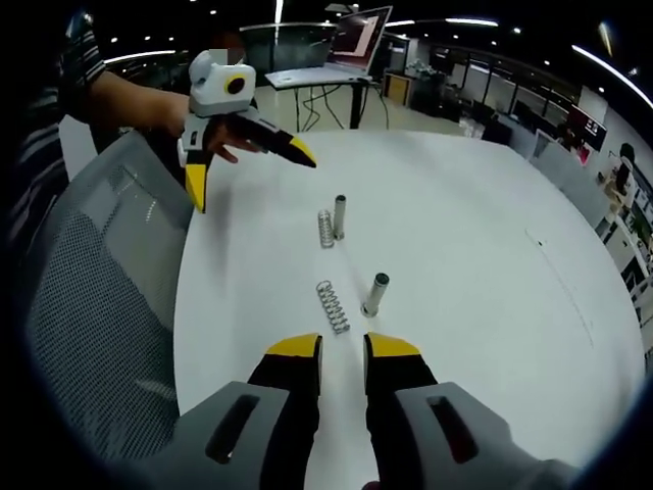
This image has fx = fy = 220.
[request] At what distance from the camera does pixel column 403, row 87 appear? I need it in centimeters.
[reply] 372.2 centimeters.
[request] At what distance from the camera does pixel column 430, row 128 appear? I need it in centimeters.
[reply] 312.7 centimeters.
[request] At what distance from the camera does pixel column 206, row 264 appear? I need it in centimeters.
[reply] 22.8 centimeters.
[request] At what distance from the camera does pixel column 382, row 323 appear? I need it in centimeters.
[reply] 19.4 centimeters.
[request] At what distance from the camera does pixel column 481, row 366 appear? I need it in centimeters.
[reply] 15.5 centimeters.
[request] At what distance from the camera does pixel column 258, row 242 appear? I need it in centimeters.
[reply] 25.7 centimeters.
